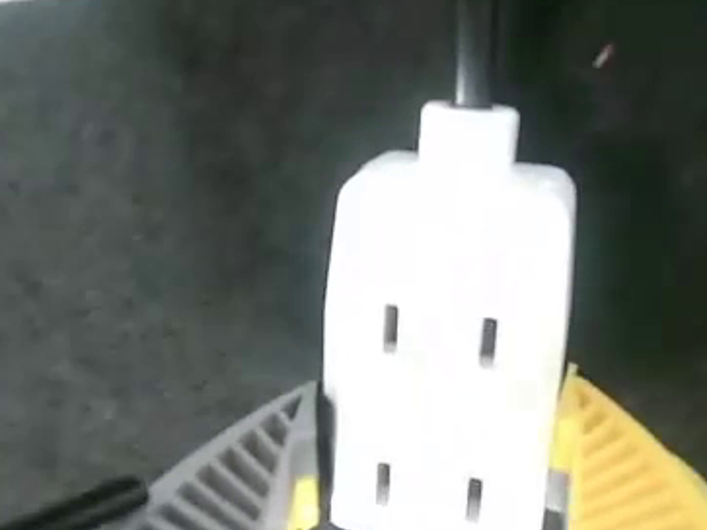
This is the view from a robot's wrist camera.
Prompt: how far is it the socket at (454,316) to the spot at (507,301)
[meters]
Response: around 0.007 m

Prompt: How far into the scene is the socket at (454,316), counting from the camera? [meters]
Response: around 0.107 m

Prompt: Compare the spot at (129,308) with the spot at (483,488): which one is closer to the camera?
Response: the spot at (483,488)

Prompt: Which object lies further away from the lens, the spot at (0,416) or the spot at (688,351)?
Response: the spot at (0,416)

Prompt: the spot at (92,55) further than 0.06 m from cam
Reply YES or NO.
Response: YES

